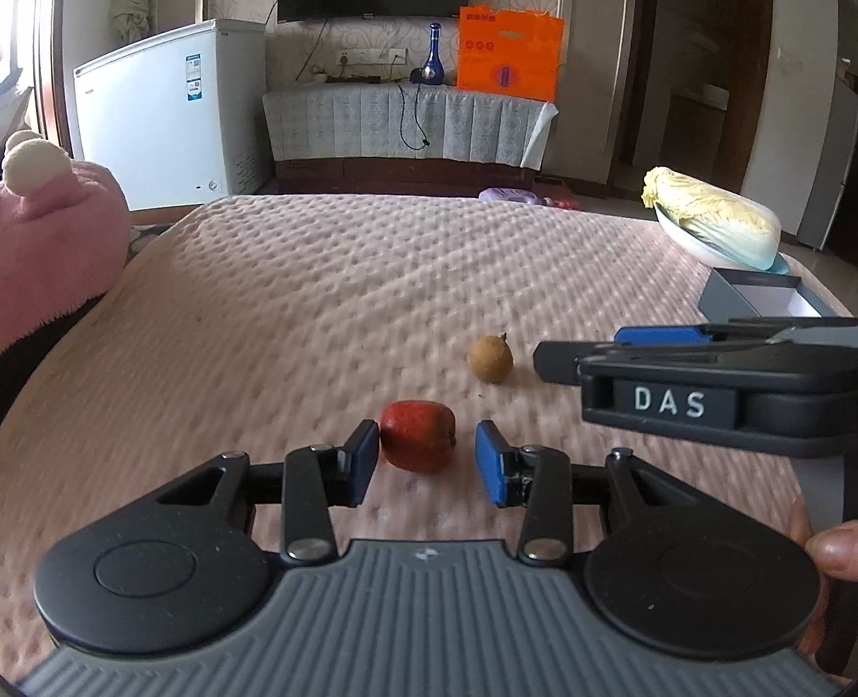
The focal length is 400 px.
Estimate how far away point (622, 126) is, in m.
1.777
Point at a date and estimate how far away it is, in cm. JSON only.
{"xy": [419, 443], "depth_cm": 16.1}
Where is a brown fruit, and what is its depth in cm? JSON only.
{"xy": [491, 358], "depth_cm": 21.7}
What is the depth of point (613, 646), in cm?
3.7
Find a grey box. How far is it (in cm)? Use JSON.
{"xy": [762, 294], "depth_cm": 29.9}
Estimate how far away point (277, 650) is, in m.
0.037
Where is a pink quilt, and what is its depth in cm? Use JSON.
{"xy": [333, 290], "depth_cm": 28.8}
